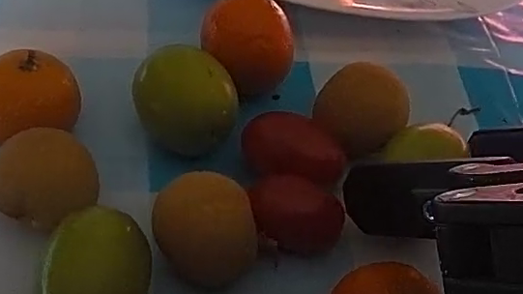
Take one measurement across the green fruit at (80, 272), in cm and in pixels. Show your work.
Real size ~ 2.6 cm
Opposite edges: (41, 265), (148, 286)
Size in pixels = sqrt((148 - 41)**2 + (286 - 265)**2) = 109 px
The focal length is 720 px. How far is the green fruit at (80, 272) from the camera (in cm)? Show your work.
Distance = focal length * real size / size in pixels = 720 * 2.6 / 109 = 17.2 cm
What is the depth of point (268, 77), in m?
0.22
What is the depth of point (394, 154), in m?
0.20
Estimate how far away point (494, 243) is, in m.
0.11
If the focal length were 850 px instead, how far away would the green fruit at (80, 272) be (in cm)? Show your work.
Distance = focal length * real size / size in pixels = 850 * 2.6 / 109 = 20.3 cm
